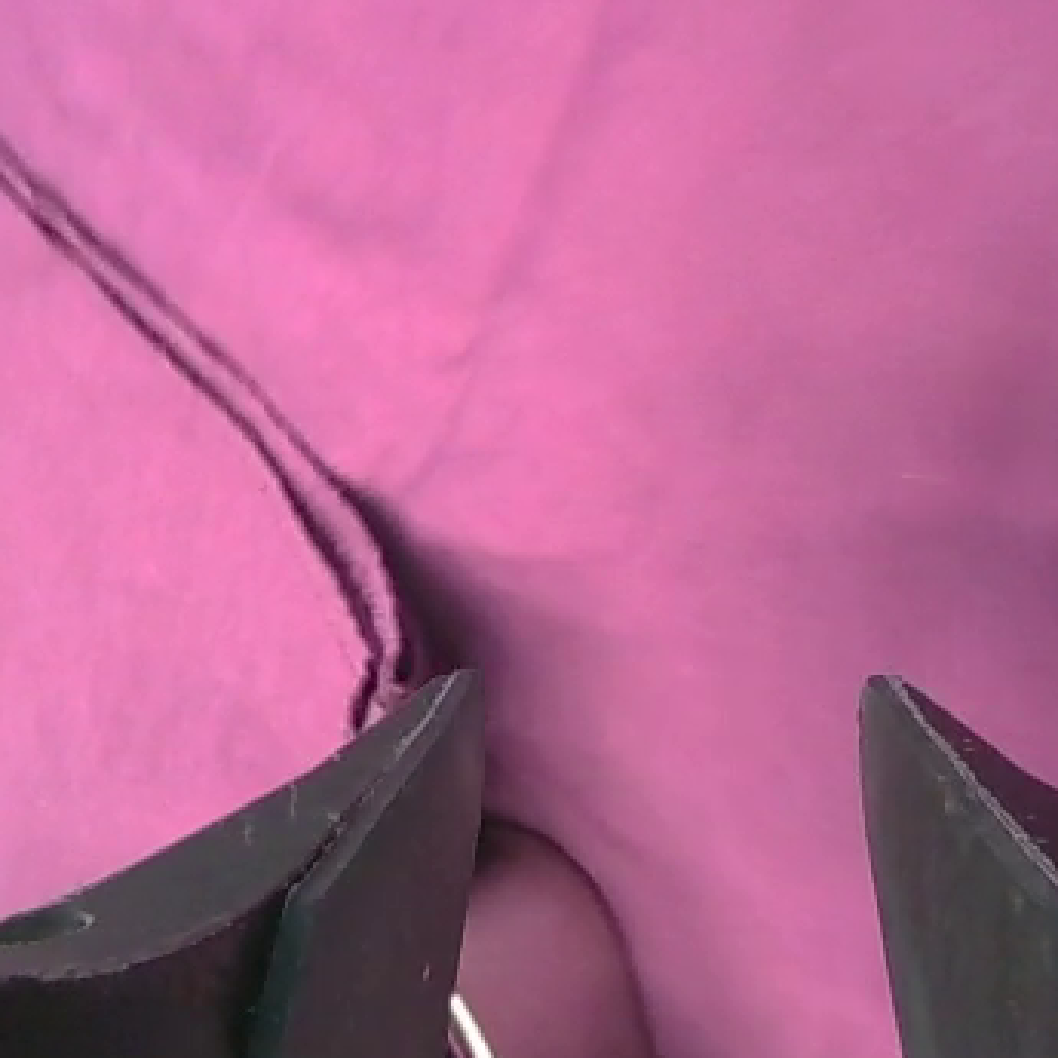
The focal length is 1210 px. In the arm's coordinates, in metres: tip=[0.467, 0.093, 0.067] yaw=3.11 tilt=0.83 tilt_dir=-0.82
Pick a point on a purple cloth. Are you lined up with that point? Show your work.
Purple cloth: at (1035, 262)
Where the gripper would land if lowered vertically: (868, 594)
Offset right in the picture ≈ 0.022 m
Offset up in the picture ≈ 0.052 m
Picture right, in the arm's axes = (cos(yaw), sin(yaw)) = (cos(3.11), sin(3.11)) = (-1.000, 0.032)
Picture up, in the arm's axes = (-sin(yaw), cos(yaw)) = (-0.032, -1.000)
Move = offset right × picture right + offset up × picture up = 0.022 × (-1.000, 0.032) + 0.052 × (-0.032, -1.000) = (-0.024, -0.051) m
Goal = tip + move = (0.467, 0.093) + (-0.024, -0.051) = (0.443, 0.042) m
Distance to move = √((-0.024)² + (-0.051)²) = 0.056 m
Lined up (within 0.02 m)? 0.056 ≥ 0.02, so no
